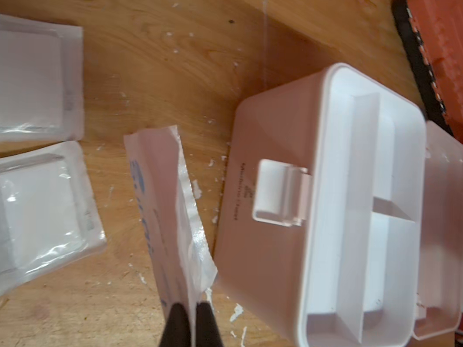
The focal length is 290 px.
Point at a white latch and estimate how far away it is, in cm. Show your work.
Location: (283, 183)
Opposite edges: (255, 190), (309, 196)
Apparent span = √((309 - 255)² + (196 - 190)²) = 54 px
Actual span ≈ 3.9 cm
Depth = focal length · actual span / apparent span = 290 · 3.9 / 54 = 20.9 cm
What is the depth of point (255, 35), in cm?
36.5
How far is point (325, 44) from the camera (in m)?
0.427
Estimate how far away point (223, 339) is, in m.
0.326
